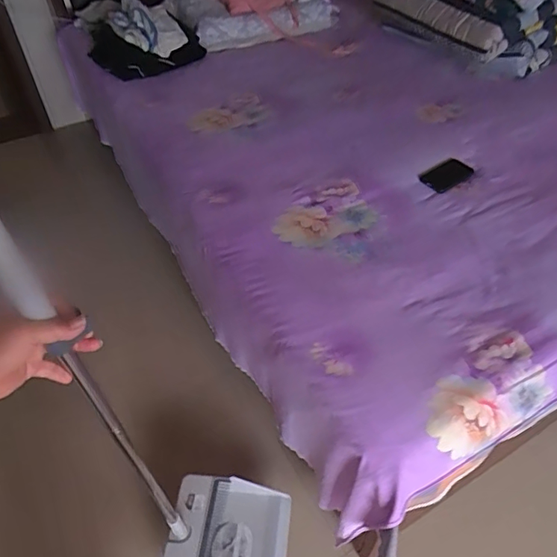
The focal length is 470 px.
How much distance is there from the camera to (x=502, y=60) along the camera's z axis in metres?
1.667

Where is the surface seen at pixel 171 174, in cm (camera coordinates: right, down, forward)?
(-34.4, -33.5, 152.3)

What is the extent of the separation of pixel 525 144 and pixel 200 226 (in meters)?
0.976

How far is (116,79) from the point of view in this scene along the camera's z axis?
1.711m

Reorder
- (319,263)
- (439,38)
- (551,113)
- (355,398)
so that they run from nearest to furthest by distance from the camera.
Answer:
(355,398), (319,263), (551,113), (439,38)

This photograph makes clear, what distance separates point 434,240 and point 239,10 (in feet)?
4.632

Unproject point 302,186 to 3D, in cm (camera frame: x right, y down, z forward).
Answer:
(6.2, -24.4, 125.3)

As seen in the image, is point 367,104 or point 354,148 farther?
point 367,104

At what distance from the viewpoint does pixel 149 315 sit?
5.134ft

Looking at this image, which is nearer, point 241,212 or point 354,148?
point 241,212

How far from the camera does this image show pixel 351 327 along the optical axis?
930 millimetres

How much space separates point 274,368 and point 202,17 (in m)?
1.687

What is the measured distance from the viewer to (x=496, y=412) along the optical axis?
0.823 m

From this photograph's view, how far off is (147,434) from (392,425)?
0.965 metres

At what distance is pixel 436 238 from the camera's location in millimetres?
1117

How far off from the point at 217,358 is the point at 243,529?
0.538m

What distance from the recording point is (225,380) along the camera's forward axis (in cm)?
150.7

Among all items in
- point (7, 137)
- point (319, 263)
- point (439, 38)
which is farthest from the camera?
point (7, 137)

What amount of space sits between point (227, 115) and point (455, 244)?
858 millimetres

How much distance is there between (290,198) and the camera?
1229 mm

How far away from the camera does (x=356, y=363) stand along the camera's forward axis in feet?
2.849

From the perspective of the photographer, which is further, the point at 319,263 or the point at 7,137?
the point at 7,137

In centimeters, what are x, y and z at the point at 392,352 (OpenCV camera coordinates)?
(21.3, 13.9, 88.5)
